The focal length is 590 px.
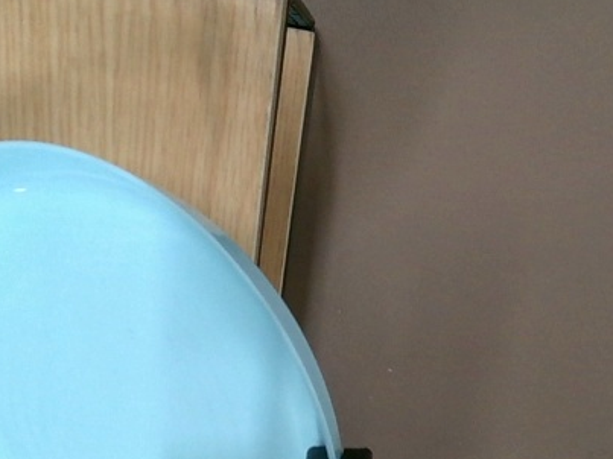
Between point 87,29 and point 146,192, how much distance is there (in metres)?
0.076

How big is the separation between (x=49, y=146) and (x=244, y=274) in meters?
0.062

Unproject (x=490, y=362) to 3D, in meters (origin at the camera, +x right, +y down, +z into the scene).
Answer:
(0.128, 0.092, 0.392)

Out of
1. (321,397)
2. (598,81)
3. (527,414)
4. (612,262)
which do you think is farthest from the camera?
(527,414)

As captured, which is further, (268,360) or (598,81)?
(598,81)

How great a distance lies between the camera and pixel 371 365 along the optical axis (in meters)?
0.400

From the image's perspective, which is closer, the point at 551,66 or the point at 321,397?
the point at 321,397

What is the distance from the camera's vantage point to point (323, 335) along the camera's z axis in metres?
0.397

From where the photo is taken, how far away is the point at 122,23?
7.95 inches

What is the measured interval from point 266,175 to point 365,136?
16.1cm

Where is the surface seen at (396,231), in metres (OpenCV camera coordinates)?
(0.058, 0.002, 0.376)

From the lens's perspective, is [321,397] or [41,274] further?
[41,274]

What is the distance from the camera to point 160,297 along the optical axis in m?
0.170

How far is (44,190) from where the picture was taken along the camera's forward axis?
0.573 feet

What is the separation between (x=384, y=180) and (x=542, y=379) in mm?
181

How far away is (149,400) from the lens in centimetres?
17.9

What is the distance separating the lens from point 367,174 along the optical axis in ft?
1.208

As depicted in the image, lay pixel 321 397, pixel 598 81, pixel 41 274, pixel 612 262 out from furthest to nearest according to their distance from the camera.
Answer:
pixel 612 262 → pixel 598 81 → pixel 41 274 → pixel 321 397

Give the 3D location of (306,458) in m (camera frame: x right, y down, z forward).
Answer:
(0.000, 0.059, 0.149)

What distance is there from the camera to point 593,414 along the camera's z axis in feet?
1.300

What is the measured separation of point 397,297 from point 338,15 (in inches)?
6.99

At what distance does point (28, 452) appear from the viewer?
199 millimetres

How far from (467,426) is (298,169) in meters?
0.218
